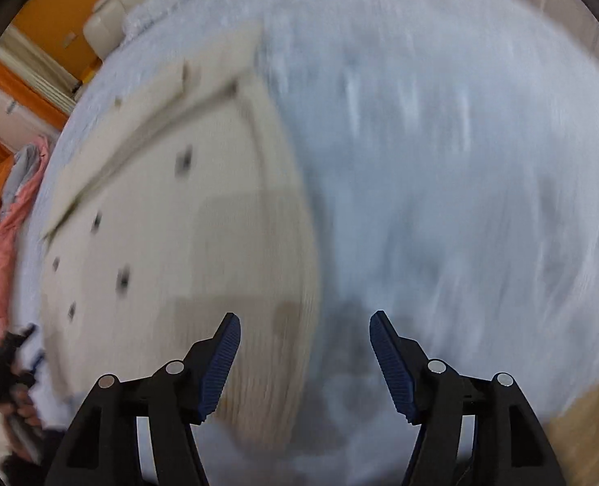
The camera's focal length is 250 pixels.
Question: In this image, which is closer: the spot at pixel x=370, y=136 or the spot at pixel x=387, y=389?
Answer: the spot at pixel x=387, y=389

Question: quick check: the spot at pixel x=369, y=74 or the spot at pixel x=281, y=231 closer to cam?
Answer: The spot at pixel x=281, y=231 is closer to the camera.

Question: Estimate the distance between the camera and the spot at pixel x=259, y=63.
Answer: Looks like 27.2 cm.

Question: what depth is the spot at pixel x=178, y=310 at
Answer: Looks like 17.8 cm.

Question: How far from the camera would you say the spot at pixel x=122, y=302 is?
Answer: Looks like 20.3 cm.

